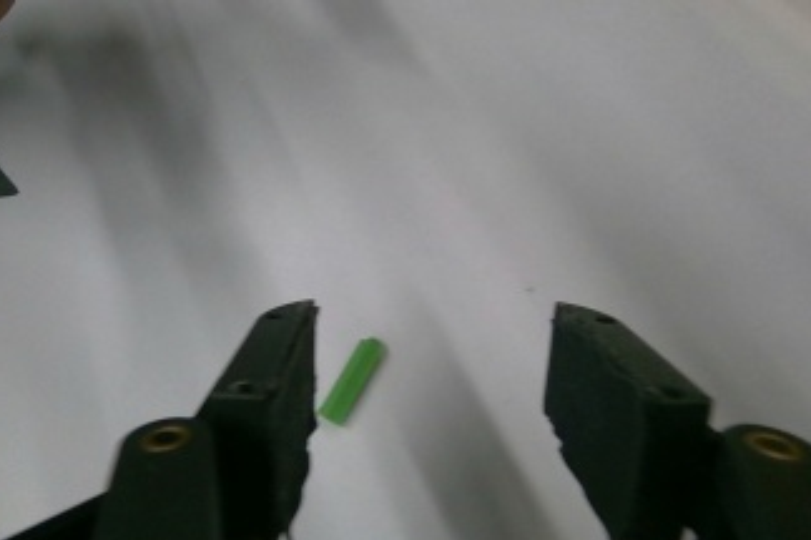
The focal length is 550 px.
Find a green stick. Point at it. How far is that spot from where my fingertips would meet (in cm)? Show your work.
Where the fingertips would meet: pixel (421, 333), depth ~ 11.2 cm
Green stick: pixel (352, 380), depth ~ 14.8 cm
Forward = object depth - fingertip depth = 14.8 - 11.2 = 3.6 cm
Right of the fingertips ~ -1.6 cm
Down from the fingertips ~ 1.5 cm
Straight-line distance = sqrt(forward**2 + right**2 + down**2) = sqrt(3.6**2 + (-1.6)**2 + 1.5**2) = 4.2 cm
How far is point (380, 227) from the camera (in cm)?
17.0
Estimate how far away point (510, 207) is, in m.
0.165
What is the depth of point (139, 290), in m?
0.178
